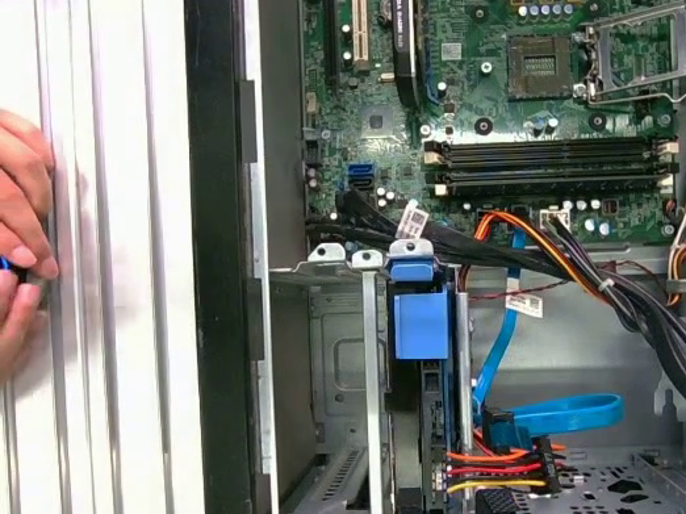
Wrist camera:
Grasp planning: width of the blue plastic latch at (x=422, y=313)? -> Looks like 0.8 inches.
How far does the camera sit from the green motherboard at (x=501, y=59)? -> Depth: 13.6 inches.
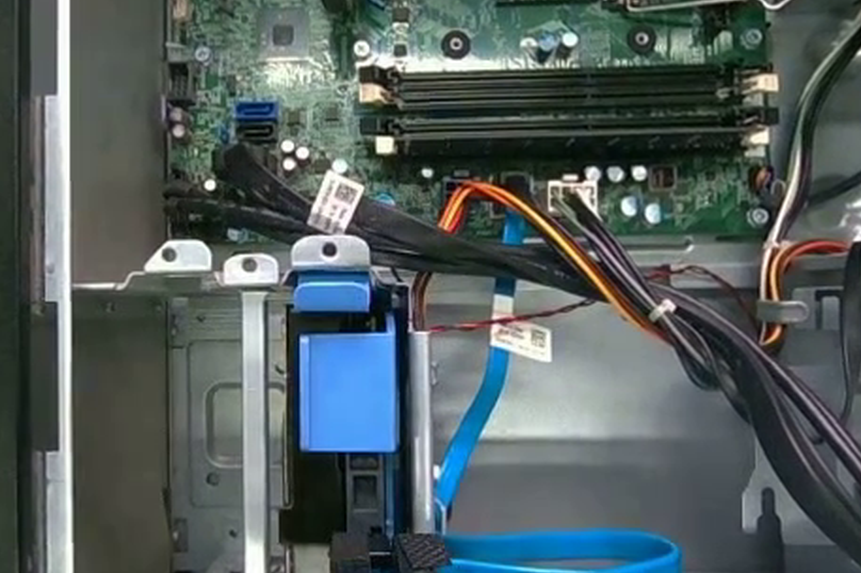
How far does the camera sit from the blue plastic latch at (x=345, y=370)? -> Depth: 6.5 inches.
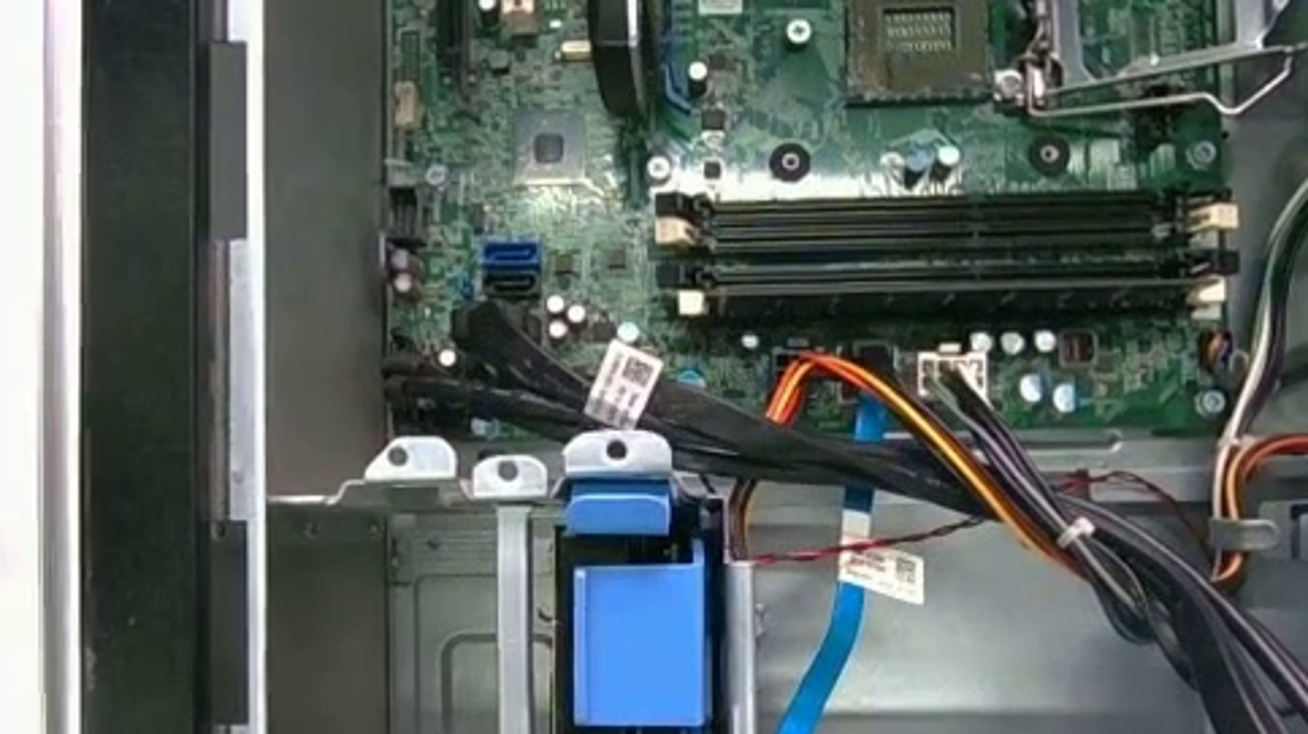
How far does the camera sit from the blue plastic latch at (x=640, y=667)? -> Depth: 6.9 inches.
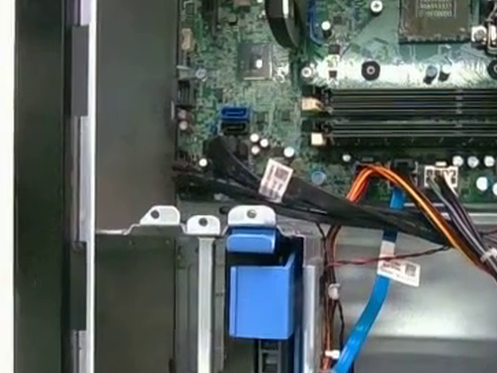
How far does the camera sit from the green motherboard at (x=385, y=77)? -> Depth: 13.0 inches.
